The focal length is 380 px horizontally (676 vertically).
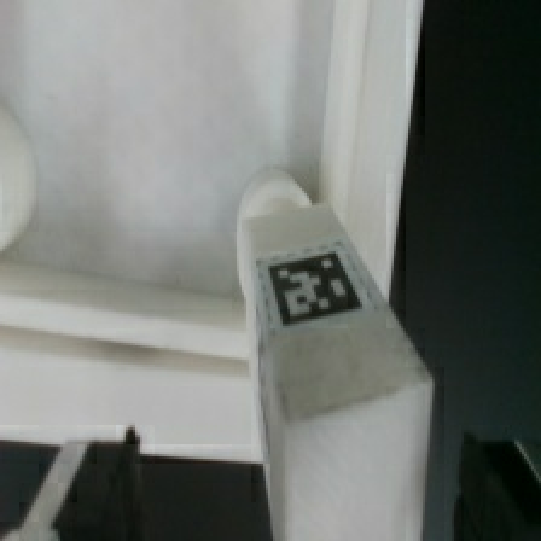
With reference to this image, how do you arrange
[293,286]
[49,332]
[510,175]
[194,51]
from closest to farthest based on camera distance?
[293,286] → [49,332] → [194,51] → [510,175]

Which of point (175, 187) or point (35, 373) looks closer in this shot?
point (35, 373)

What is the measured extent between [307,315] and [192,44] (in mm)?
97

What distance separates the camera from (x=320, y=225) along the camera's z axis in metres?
0.12

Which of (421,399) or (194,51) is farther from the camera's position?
(194,51)

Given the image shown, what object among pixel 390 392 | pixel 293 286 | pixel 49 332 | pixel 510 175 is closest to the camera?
pixel 390 392

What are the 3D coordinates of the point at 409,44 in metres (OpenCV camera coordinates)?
(0.051, -0.047, 0.144)

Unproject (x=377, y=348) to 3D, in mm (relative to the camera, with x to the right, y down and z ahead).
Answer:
(22, 10, 82)

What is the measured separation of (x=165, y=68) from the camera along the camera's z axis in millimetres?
156

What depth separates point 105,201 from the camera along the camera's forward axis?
0.519ft

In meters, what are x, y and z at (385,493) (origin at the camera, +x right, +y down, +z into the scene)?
(0.022, 0.026, 0.076)

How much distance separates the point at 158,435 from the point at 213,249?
49 millimetres

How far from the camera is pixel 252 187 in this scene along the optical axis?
155mm

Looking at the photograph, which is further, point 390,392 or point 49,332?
point 49,332

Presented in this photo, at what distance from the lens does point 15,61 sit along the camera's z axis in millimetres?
147

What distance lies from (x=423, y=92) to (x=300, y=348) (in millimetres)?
124

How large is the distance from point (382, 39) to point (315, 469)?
10.4 cm

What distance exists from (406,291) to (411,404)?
11.8 cm

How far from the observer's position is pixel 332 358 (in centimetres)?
8.1

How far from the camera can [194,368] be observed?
14.6cm

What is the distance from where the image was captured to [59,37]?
0.488 ft

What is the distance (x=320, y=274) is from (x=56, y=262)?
4.58 inches

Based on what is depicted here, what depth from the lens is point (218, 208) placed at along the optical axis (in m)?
0.17
